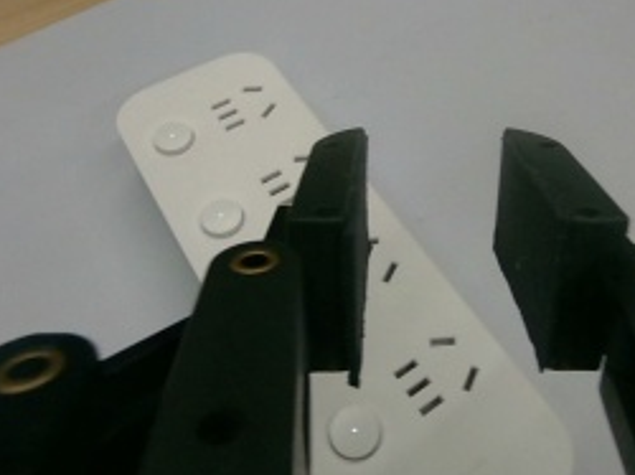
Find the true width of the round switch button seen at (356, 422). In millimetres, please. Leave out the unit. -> 15
